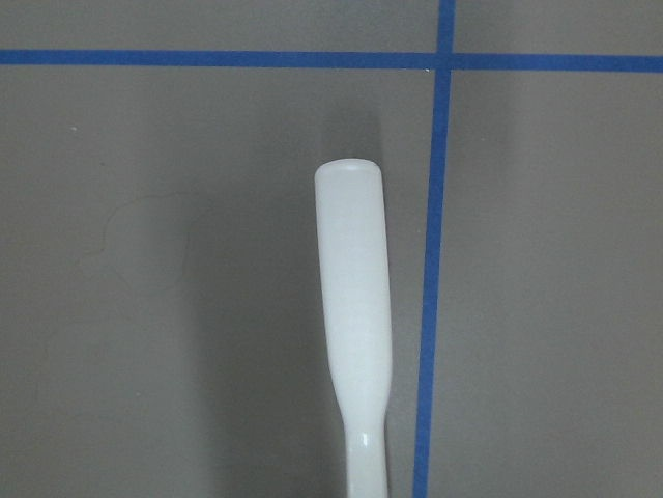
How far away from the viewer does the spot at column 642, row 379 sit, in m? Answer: The camera is 0.316 m from the spot at column 642, row 379.
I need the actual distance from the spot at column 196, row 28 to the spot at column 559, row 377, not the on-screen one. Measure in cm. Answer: That's roughly 33.3 cm.
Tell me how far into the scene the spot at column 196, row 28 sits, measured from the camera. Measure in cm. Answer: About 31.3 cm from the camera.
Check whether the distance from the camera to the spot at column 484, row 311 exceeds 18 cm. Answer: yes
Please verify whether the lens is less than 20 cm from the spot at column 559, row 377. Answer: no
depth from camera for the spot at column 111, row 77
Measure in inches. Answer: Somewhere near 12.6 in.
